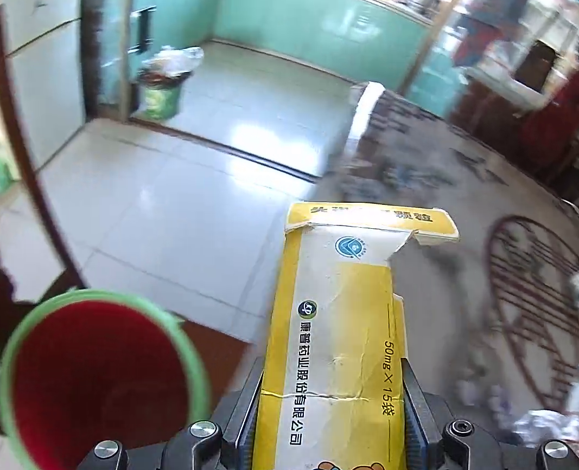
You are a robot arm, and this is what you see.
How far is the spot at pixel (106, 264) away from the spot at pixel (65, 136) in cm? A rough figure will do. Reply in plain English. Looks like 82 centimetres.
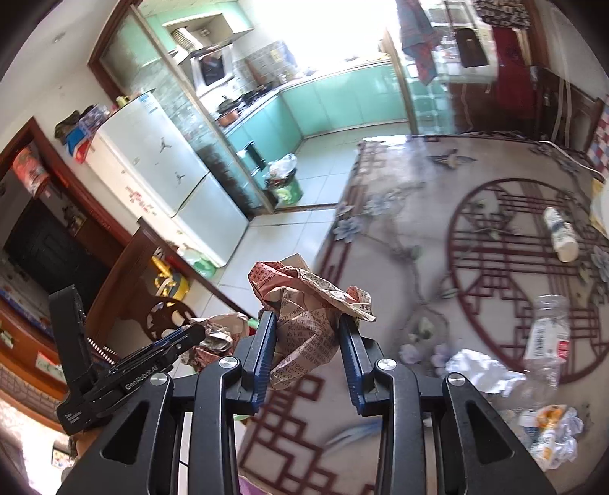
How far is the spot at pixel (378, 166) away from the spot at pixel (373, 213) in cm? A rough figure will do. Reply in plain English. Looks like 17 centimetres.
